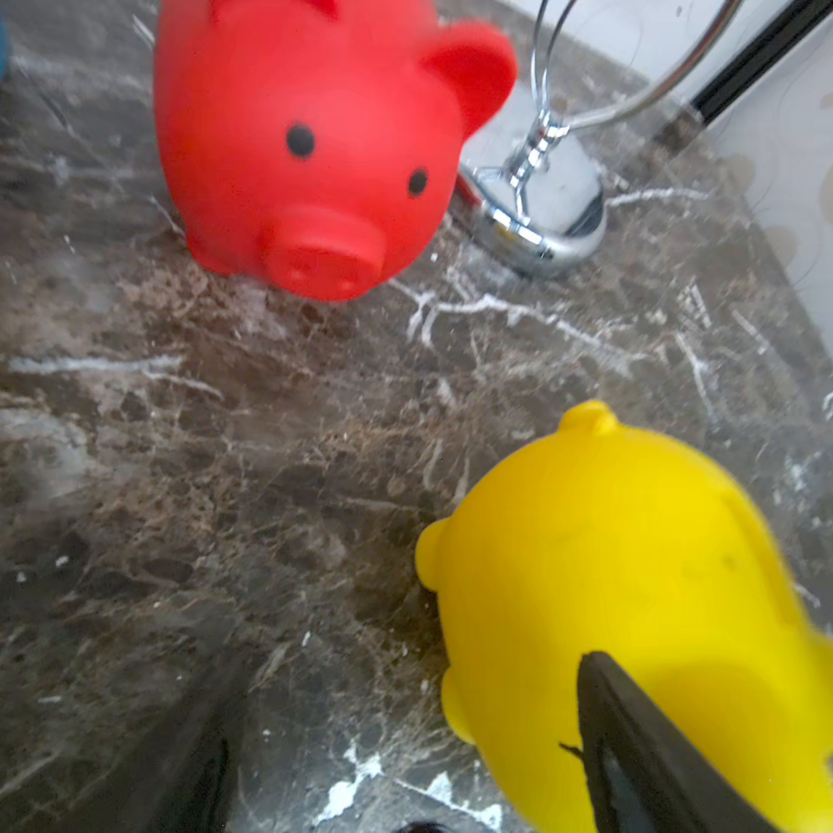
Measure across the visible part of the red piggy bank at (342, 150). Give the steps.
Actual span ≈ 9.0 cm
Endpoints: (160, 150), (459, 150)
Apparent span = 459 − 160 = 299 px
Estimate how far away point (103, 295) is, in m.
0.16
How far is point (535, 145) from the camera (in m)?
0.29
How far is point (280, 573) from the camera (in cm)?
15.8
